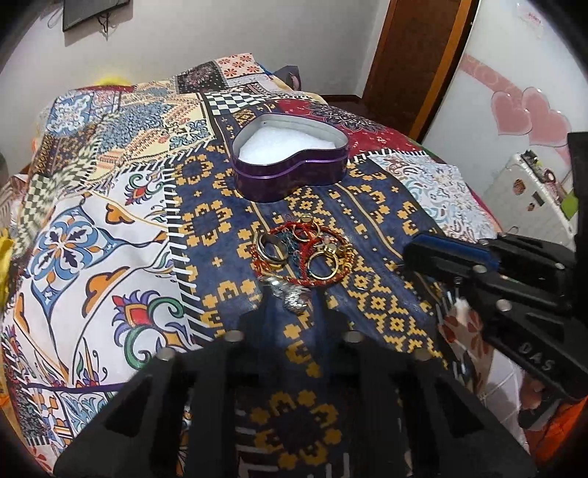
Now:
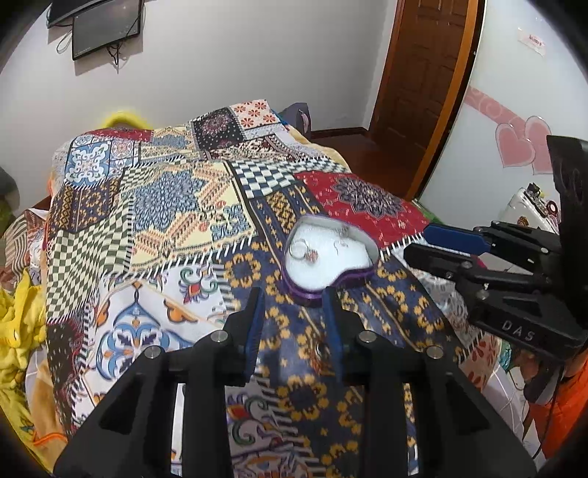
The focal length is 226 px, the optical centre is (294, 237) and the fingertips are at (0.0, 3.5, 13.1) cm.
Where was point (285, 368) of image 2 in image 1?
[218, 270]
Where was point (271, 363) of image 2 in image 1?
[202, 263]
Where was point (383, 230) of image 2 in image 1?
[359, 140]
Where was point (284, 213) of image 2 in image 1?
[247, 120]
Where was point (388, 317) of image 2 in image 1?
[363, 216]
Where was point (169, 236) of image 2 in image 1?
[127, 150]
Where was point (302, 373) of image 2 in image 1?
[239, 279]
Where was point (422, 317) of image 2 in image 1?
[408, 222]
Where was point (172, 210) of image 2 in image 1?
[136, 130]
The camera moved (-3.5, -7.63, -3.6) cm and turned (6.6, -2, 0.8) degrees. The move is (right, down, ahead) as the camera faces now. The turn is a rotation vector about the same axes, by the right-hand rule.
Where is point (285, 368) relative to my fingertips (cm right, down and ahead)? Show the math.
Same point in image 1: (218, 270)
Lens distortion: too large to triangulate
Depth by eye ≈ 17.1 cm
Right of the camera ≈ -0.8 cm
Down from the camera ≈ 11.3 cm
Offset = (right, down, depth) - fingertips = (-0.8, 11.3, 17.1) - (0.0, 3.5, 13.1) = (-0.8, 7.8, 4.0) cm
Would the fingertips close on that exact spot? no
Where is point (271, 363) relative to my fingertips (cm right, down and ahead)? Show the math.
Same point in image 1: (202, 263)
Lens distortion: too large to triangulate
Depth by eye ≈ 17.4 cm
Right of the camera ≈ -2.0 cm
Down from the camera ≈ 11.0 cm
Offset = (right, down, depth) - fingertips = (-2.0, 11.0, 17.4) - (0.0, 3.5, 13.1) = (-2.0, 7.5, 4.3) cm
Would the fingertips close on that exact spot? no
